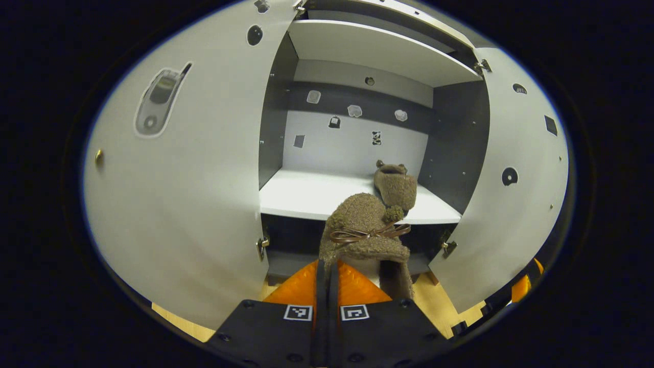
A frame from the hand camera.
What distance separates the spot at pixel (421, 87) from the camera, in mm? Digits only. 386
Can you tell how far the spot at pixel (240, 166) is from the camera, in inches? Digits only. 7.6
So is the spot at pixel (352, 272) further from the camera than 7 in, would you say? No
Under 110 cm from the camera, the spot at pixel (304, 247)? Yes
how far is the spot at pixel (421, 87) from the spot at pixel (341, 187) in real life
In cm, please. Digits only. 48.0
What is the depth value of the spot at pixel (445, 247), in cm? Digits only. 31.8
